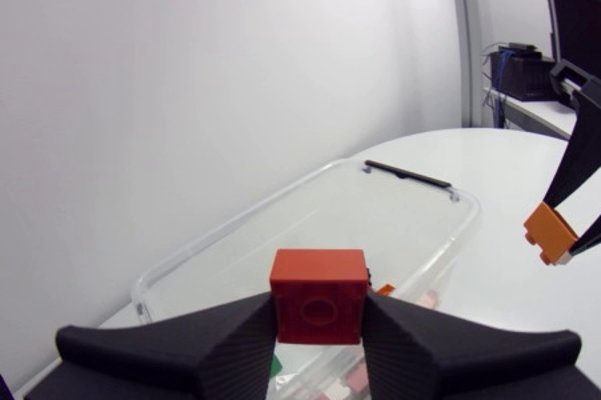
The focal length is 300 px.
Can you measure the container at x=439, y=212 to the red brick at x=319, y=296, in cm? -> 22.1
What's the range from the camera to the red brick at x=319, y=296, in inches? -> 3.7
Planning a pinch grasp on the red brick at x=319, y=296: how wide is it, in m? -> 0.029
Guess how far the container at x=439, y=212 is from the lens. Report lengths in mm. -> 278
